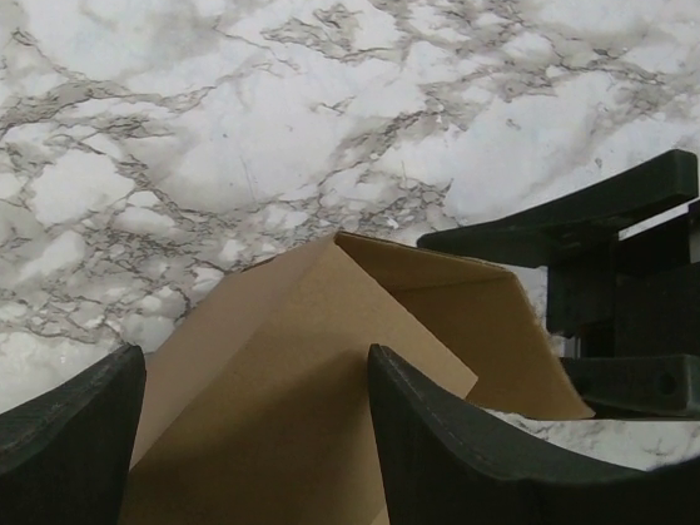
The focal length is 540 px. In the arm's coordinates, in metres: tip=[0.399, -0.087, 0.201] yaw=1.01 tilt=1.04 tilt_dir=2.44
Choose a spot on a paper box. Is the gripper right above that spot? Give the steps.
Paper box: pixel (296, 395)
Where the gripper would land: (254, 356)
Gap right in the image ≈ 0.011 m
Gap up in the image ≈ -0.011 m
Image right, in the arm's axes = (cos(yaw), sin(yaw)) = (cos(1.01), sin(1.01)) = (0.532, 0.847)
Image up, in the arm's axes = (-sin(yaw), cos(yaw)) = (-0.847, 0.532)
Move = gap right * image right + gap up * image up = 0.011 * (0.532, 0.847) + (-0.011) * (-0.847, 0.532) = (0.015, 0.003) m
Goal = tip + move = (0.399, -0.087) + (0.015, 0.003) = (0.414, -0.084) m
Distance to move = sqrt(0.015^2 + 0.003^2) = 0.015 m
Lined up (within 0.02 m)? 0.015 < 0.02, so yes
